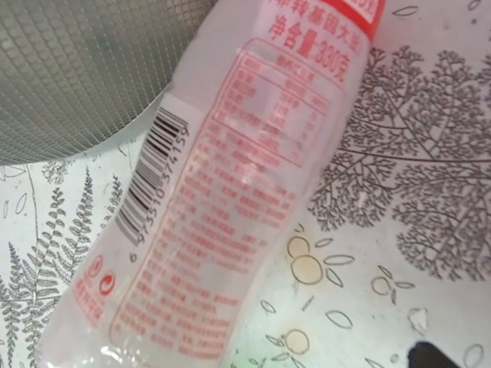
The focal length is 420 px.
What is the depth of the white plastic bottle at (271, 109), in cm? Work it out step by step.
True span ~ 5.1 cm
Opposite edges: (179, 63), (338, 142)
Span in the image = sqrt((338 - 179)**2 + (142 - 63)**2) = 178 px
Distance = focal length * true span / span in the image = 420 * 5.1 / 178 = 12.0 cm
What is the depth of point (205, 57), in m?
0.120
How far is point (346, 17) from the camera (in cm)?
11.5
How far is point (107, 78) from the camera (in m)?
0.145
